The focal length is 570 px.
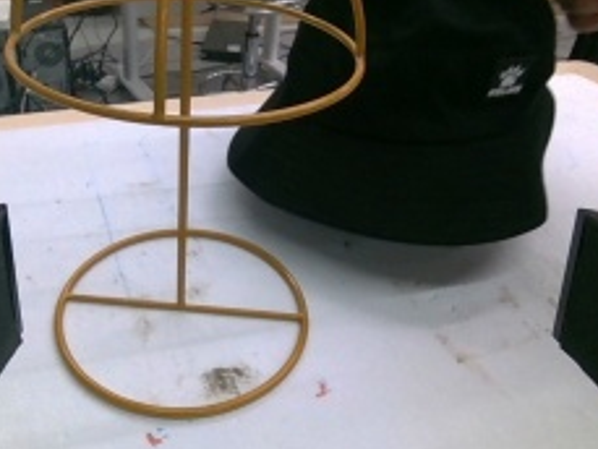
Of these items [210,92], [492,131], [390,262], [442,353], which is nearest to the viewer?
[442,353]

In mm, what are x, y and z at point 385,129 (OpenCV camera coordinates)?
(56, -64, 388)

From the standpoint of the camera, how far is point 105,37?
2.44 meters

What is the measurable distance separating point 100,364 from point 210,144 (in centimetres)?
27.0

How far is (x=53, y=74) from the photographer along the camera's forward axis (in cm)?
167.1

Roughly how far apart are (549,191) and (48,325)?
0.44 metres

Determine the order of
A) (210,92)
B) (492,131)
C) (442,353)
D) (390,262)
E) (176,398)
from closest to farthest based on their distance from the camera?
(176,398) → (442,353) → (492,131) → (390,262) → (210,92)

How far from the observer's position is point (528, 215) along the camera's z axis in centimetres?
40.2

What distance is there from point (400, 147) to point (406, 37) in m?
0.07

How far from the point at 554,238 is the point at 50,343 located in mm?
388

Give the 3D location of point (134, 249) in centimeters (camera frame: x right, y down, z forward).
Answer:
(-12.1, 1.8, 40.6)

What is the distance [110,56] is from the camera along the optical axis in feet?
7.33

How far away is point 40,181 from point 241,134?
0.18m

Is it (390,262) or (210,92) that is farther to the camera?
(210,92)

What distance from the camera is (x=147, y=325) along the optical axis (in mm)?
352

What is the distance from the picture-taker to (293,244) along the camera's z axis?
43.6 cm

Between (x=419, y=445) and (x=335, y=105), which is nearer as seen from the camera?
(x=419, y=445)

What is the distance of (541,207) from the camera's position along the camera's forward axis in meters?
0.41

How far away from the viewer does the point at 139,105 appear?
612mm

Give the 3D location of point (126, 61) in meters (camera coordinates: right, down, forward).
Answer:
(-0.618, -0.585, 1.949)

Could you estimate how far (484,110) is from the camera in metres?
0.39

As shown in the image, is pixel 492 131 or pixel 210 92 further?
pixel 210 92

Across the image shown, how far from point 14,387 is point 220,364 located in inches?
4.59
